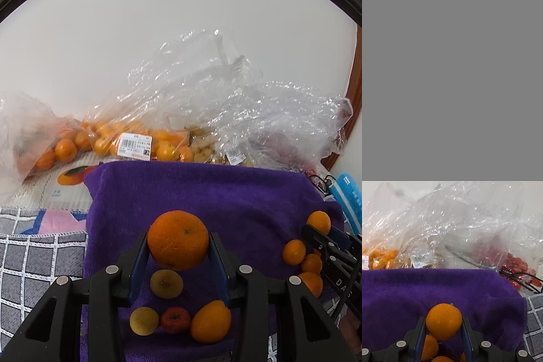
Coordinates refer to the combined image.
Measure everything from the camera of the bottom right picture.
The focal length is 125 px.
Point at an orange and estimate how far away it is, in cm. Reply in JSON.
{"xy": [443, 321], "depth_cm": 9.9}
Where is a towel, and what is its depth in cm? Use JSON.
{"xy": [411, 297], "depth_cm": 20.8}
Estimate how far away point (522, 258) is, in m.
0.253
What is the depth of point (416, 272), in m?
0.218
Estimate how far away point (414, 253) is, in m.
0.243
